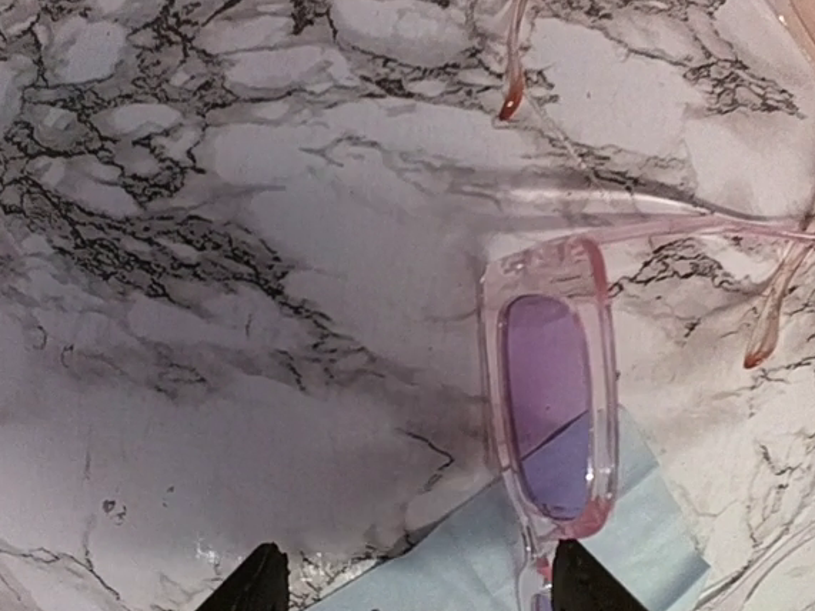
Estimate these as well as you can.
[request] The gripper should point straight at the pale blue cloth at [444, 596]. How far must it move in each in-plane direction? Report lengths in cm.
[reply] right: 0.8, down: 3.5
